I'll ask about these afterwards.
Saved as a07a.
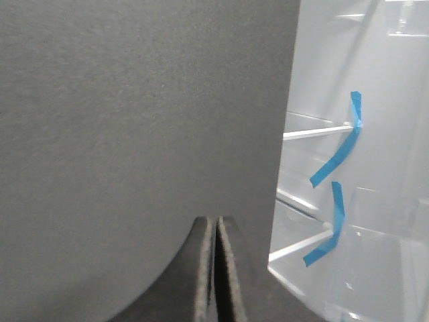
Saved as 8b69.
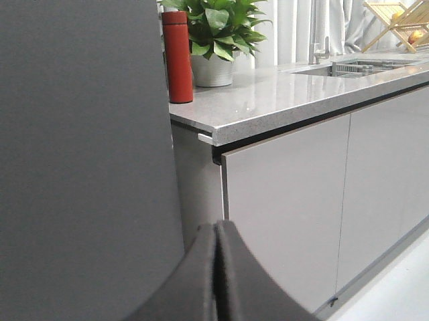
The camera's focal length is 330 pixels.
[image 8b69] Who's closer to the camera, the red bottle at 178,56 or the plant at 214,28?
Looking at the red bottle at 178,56 and the plant at 214,28, what sits nearer the lens is the red bottle.

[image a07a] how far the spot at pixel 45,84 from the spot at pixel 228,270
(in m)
The real-world distance between the spot at pixel 45,84 and the spot at pixel 228,270 is approximately 0.170 meters.

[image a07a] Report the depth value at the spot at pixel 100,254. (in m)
The distance between the lens and the spot at pixel 100,254 is 0.247 meters.

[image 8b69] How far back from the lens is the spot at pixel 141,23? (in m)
The spot at pixel 141,23 appears at a camera distance of 0.506 meters.

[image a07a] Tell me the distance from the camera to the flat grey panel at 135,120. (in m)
The range from the camera to the flat grey panel at 135,120 is 0.237 meters.

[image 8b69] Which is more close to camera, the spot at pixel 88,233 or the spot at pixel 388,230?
Between the spot at pixel 388,230 and the spot at pixel 88,233, the nearer to the camera turns out to be the spot at pixel 88,233.

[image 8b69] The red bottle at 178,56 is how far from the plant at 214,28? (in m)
The straight-line distance between the plant at 214,28 and the red bottle at 178,56 is 0.203 meters.

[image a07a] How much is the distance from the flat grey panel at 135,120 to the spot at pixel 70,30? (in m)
Straight-line distance, the flat grey panel at 135,120 to the spot at pixel 70,30: 0.070 meters.

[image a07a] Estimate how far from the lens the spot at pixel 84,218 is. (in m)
The distance between the lens and the spot at pixel 84,218 is 0.231 meters.

